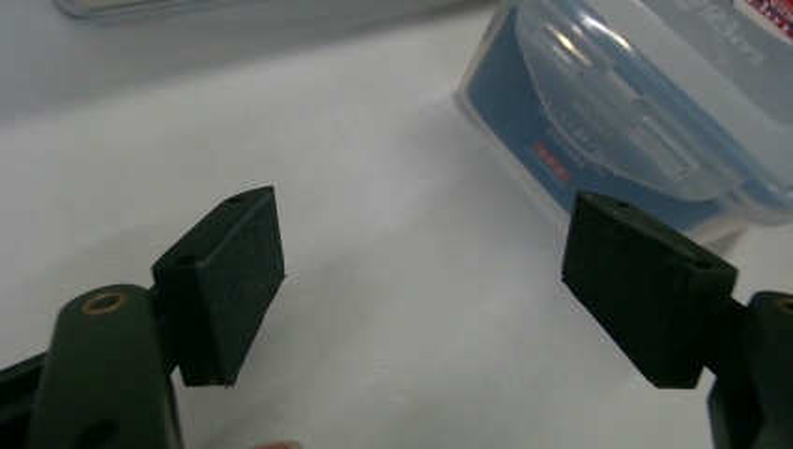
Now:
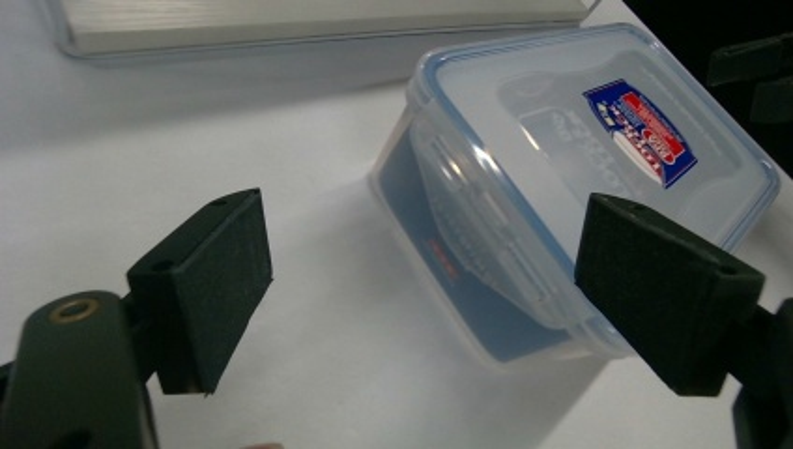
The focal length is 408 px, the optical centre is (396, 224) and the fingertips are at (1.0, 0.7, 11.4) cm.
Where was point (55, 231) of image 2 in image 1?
[69, 197]
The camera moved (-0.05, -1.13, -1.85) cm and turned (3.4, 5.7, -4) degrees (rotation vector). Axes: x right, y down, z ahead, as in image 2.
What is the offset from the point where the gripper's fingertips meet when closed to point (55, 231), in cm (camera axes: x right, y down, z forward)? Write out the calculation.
In image 1: (69, 197)
Lens distortion: small
With the camera's turn undone = (69, 197) rotated by (-3.4, -5.7, 4) degrees = (0, 194)
Parallax in x = 0 - 55 = -55 px
Pixels from centre = 0 - 396 = -396 px
Depth = (focal length * move right - pixels from centre * move ahead) / parallax = (408 * (-0.05) - (-396) * (-1.85)) / (-55) = (-20.4 - 732.6) / (-55) = -753 / (-55) = 13.7 cm
Right of the camera ~ -11.6 cm
Down from the camera ~ 0.2 cm
From the fingertips = (right, down, depth) - fingertips = (-11.6, 0.2, 13.7) - (1.0, 0.7, 11.4) = (-12.6, -0.5, 2.3) cm
Between the fingers? no
